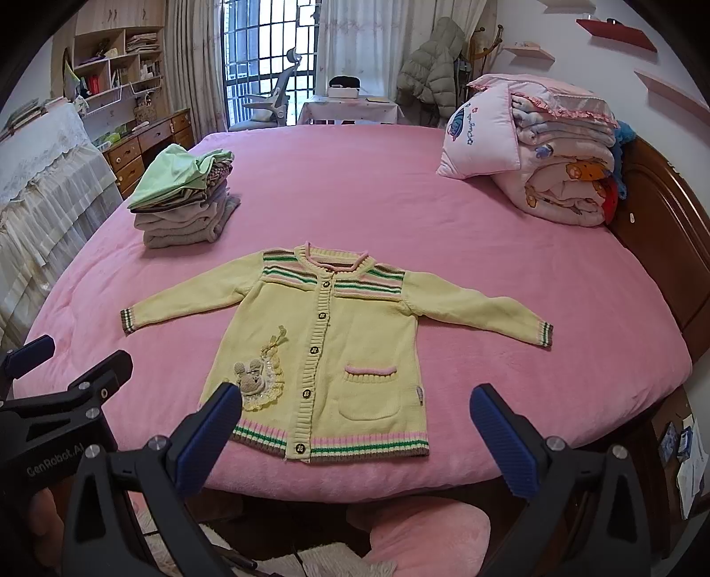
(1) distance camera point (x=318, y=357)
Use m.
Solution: 0.385
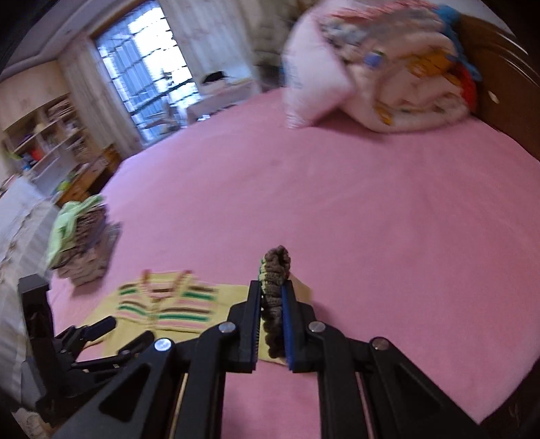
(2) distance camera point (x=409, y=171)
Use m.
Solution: 0.418
